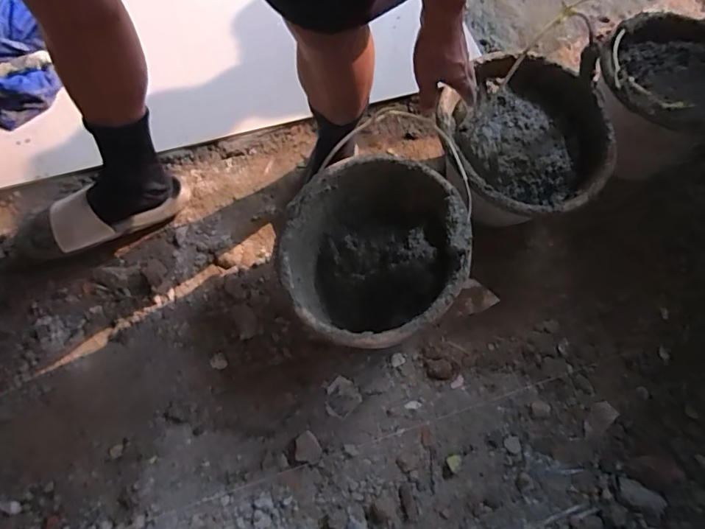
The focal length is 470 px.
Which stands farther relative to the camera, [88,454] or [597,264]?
[597,264]

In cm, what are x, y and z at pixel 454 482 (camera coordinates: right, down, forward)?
(15.5, 33.0, 70.9)

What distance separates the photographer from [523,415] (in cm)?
74.5

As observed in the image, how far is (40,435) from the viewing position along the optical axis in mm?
699

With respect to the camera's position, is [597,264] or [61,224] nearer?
[61,224]

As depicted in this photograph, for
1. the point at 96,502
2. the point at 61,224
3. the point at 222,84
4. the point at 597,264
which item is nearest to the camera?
the point at 96,502

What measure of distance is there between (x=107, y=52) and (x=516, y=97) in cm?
60.7

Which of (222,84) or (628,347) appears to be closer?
(628,347)

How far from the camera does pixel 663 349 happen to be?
80.2 cm

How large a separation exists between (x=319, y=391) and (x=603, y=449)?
45.2 cm

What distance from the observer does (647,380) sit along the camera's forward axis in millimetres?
780

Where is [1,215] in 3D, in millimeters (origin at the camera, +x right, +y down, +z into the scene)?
(-623, -87, 827)

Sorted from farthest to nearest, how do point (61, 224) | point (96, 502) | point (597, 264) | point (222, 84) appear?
1. point (222, 84)
2. point (597, 264)
3. point (61, 224)
4. point (96, 502)

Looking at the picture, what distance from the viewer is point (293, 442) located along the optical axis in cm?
71.1

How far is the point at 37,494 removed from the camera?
67.4 cm

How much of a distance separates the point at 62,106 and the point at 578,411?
1.06 m

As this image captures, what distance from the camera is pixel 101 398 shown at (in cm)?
73.1

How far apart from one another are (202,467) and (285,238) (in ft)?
1.21

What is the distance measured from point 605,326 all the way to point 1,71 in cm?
118.4

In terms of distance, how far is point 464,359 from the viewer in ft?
2.55

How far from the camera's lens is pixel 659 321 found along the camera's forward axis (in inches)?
32.21

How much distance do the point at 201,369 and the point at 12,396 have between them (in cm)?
28.4

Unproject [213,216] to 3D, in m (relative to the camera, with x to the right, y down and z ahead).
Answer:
(-0.254, -0.087, 0.851)
